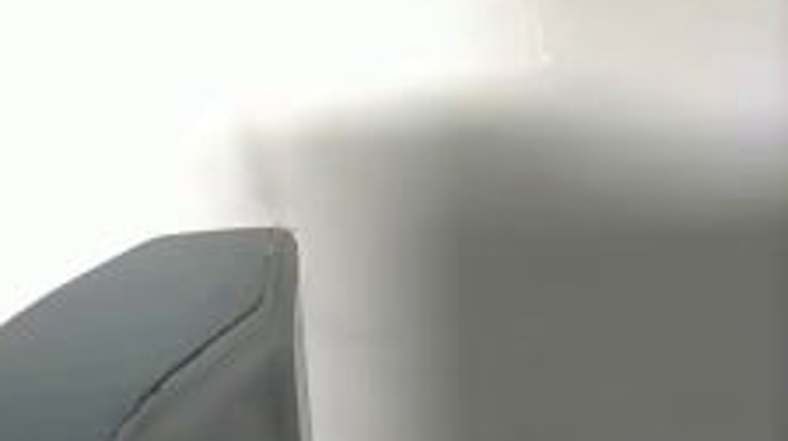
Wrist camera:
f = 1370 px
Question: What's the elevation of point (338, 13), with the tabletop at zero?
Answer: 0.0 cm

